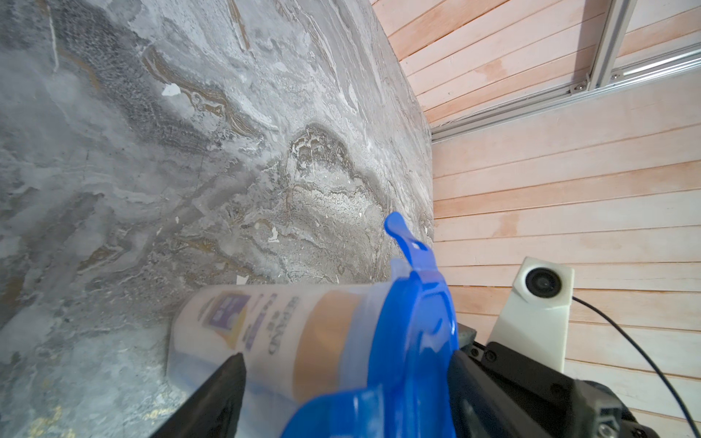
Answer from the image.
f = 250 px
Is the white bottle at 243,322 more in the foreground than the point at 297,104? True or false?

true

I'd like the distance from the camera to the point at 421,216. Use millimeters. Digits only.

555

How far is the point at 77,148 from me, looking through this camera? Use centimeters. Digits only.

12.0

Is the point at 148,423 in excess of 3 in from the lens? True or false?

true

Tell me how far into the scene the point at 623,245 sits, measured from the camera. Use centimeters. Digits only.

51.0

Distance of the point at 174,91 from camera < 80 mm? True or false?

false

